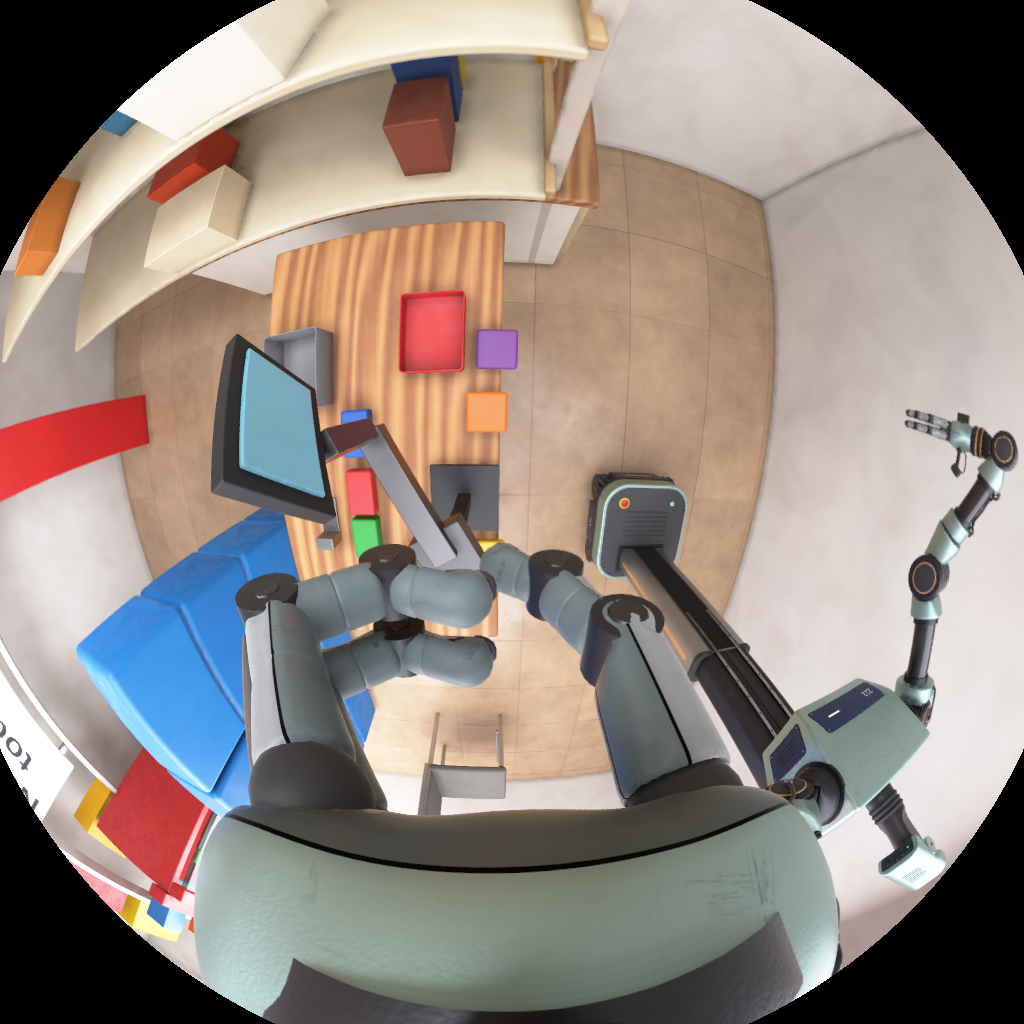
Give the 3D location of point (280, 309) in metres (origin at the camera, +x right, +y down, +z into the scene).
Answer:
(-0.581, -0.508, 0.607)

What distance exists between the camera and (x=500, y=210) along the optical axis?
775mm

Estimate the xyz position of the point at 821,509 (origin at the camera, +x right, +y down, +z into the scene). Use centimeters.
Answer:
(150.4, -1.2, 116.9)

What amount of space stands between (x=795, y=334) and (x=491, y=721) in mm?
3175

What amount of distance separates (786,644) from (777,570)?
0.422 meters

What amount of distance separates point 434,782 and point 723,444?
105.16 inches

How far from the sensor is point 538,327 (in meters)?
1.354

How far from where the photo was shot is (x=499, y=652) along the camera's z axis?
76.78 inches

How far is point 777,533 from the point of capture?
150.0 centimetres

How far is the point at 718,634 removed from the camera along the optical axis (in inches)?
33.69

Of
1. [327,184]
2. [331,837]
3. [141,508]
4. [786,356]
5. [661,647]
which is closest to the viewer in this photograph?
[331,837]

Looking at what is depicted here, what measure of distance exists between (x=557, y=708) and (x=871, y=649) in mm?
2029

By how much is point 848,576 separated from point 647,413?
4.151ft

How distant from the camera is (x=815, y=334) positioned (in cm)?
104.6

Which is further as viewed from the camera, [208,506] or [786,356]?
[208,506]

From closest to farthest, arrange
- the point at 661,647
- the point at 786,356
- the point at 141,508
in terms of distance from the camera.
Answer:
the point at 661,647
the point at 786,356
the point at 141,508

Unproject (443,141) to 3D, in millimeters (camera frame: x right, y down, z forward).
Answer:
(-148, -800, 406)

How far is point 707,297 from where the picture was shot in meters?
1.292

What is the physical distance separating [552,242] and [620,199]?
2.116 feet

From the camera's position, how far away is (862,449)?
89.2cm

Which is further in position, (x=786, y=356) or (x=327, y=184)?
(x=786, y=356)

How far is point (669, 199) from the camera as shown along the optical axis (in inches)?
43.05

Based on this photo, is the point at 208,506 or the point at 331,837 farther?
the point at 208,506
